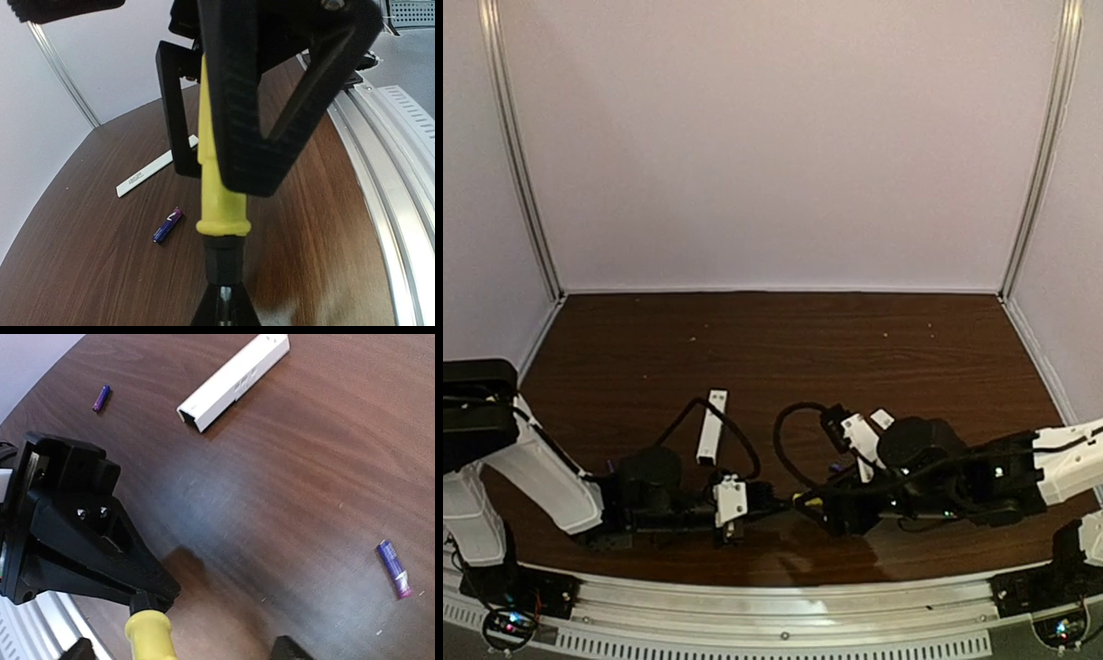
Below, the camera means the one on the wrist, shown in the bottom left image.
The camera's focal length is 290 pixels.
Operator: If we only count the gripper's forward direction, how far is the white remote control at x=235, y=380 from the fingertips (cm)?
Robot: 22.1 centimetres or so.
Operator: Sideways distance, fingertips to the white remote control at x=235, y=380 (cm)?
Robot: Estimate: 5.3 centimetres to the right.
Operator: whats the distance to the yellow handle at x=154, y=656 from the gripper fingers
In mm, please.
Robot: Something like 12 millimetres.
